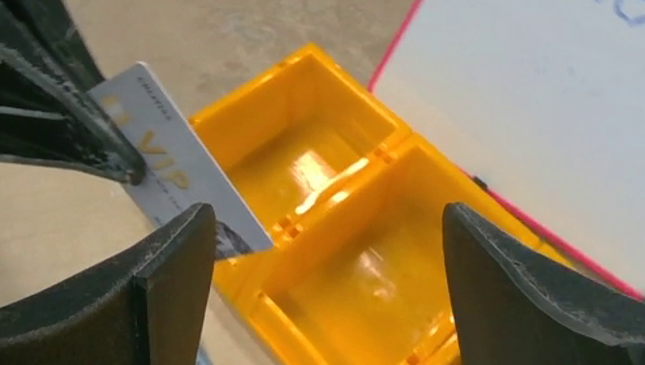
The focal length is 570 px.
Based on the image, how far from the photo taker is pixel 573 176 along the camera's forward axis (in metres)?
0.425

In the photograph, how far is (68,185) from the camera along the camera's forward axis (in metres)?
0.490

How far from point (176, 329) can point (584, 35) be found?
0.398 metres

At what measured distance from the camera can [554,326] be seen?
0.075 m

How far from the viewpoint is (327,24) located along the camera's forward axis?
1.927 feet

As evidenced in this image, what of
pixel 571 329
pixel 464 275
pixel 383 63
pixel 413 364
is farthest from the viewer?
pixel 383 63

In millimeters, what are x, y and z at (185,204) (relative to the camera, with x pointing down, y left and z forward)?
(8, 54, 224)

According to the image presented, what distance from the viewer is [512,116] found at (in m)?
0.443

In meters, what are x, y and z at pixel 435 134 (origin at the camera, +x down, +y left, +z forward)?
(-0.041, -0.096, 0.476)

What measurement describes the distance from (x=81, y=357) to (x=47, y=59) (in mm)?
162

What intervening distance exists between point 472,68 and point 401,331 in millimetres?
215

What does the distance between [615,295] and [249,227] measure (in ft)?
0.497

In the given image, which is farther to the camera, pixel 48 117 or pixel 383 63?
pixel 383 63

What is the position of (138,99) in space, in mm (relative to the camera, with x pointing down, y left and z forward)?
(-29, 65, 201)

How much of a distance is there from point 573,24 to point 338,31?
0.243 meters

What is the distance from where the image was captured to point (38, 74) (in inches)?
7.80

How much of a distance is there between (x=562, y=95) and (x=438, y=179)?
11.6 cm

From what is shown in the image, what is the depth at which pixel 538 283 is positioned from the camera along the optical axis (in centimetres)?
9.1

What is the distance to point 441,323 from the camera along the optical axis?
1.157 ft

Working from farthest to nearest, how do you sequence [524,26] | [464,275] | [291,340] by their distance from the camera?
[524,26] → [291,340] → [464,275]

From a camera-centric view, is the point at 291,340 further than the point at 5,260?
No

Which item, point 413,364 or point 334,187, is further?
point 334,187

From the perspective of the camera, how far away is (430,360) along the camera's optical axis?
340 millimetres
